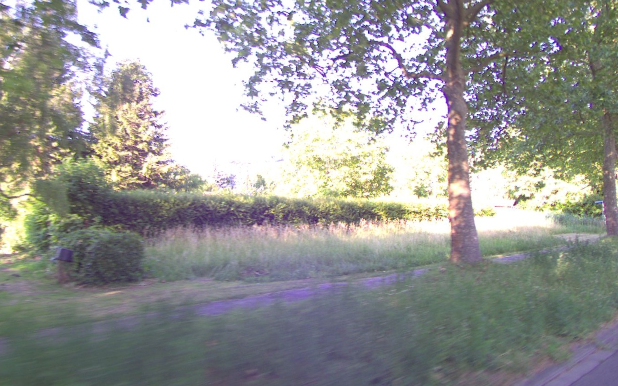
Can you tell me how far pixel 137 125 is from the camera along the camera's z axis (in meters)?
38.1

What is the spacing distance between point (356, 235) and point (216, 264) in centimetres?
844

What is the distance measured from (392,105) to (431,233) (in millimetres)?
11086

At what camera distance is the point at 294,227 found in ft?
75.6

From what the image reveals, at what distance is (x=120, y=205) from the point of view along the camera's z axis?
19925 mm

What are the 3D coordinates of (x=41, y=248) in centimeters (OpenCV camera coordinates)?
(-1188, 235, 1942)

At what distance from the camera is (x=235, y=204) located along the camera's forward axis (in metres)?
23.8

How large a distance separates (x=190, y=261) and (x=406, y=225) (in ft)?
53.3

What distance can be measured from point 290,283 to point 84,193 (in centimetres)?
1019

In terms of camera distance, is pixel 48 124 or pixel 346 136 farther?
pixel 346 136

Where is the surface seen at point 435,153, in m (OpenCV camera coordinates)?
(4.69, -1.42, 18.09)

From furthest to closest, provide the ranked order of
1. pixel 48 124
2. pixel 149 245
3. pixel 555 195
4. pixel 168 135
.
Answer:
pixel 555 195, pixel 168 135, pixel 149 245, pixel 48 124

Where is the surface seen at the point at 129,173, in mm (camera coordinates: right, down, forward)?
(-15767, -1686, 39386)

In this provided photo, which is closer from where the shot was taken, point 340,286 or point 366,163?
point 340,286

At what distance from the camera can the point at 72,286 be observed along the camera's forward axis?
42.8 ft

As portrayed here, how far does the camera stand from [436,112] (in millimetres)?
15423

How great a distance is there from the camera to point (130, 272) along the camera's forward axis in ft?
46.0

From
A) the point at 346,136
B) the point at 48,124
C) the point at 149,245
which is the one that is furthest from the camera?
the point at 346,136

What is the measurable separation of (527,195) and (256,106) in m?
66.0

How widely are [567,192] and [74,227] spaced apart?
56689 millimetres

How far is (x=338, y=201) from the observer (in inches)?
1156

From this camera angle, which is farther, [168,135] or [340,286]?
[168,135]

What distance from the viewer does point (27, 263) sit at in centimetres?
1737
